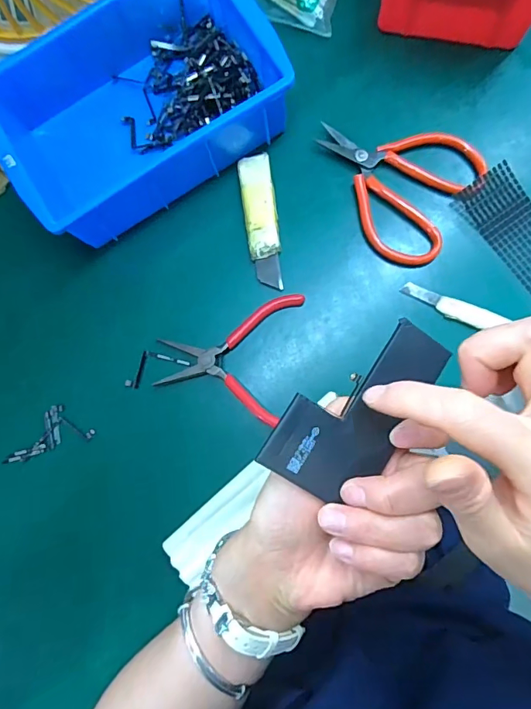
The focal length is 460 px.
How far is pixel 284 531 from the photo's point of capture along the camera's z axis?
8.85 inches

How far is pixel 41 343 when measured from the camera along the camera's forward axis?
0.368 metres

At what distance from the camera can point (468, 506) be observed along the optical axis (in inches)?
6.83

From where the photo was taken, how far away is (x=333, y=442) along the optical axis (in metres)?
0.221

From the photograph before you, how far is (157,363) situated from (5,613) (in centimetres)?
23.7

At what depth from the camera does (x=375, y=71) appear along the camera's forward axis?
359mm

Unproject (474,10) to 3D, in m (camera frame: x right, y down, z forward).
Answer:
(0.154, -0.253, 0.332)

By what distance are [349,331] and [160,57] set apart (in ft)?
0.884

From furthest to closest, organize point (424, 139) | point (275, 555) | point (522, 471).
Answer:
point (424, 139) > point (275, 555) > point (522, 471)

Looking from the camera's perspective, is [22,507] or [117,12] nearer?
[117,12]

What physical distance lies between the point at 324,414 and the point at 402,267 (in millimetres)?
173

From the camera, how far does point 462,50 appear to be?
357mm

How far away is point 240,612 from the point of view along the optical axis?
0.248 meters

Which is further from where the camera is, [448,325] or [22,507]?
[22,507]

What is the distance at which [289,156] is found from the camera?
0.359 metres

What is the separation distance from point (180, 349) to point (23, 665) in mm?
276

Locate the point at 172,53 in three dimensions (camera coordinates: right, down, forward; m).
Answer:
(-0.076, -0.245, 0.368)

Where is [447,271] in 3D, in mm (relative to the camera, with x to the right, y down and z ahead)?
(136, -62, 341)

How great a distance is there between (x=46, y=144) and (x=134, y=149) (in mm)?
74

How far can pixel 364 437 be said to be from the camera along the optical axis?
0.735 feet

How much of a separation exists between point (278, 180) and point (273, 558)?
10.63 inches

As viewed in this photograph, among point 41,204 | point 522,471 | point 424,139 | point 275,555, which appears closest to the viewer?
point 522,471
